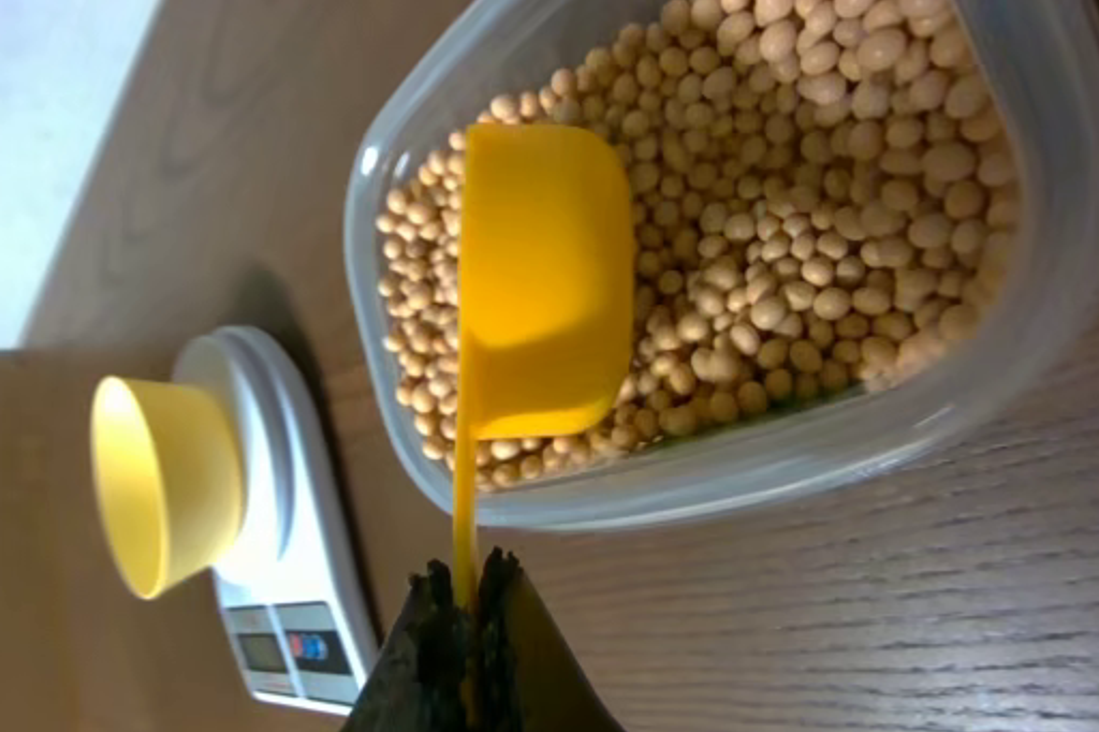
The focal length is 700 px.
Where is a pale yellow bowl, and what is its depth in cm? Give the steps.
Position in the image: (164, 436)
Edges: (158, 382), (179, 580)
Size in pixels = sqrt((179 - 158)^2 + (580 - 382)^2) = 199 px
Actual size ≈ 10.0 cm
Depth = focal length * actual size / size in pixels = 700 * 10.0 / 199 = 35.2 cm
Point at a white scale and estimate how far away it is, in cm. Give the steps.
Position in the image: (292, 606)
Edges: (221, 329), (319, 709)
Size in pixels = sqrt((319 - 221)^2 + (709 - 329)^2) = 392 px
Actual size ≈ 21.4 cm
Depth = focal length * actual size / size in pixels = 700 * 21.4 / 392 = 38.2 cm
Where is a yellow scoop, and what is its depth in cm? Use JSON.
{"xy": [546, 275], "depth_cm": 12.3}
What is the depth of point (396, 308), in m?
0.20
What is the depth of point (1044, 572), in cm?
14.9
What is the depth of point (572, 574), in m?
0.25
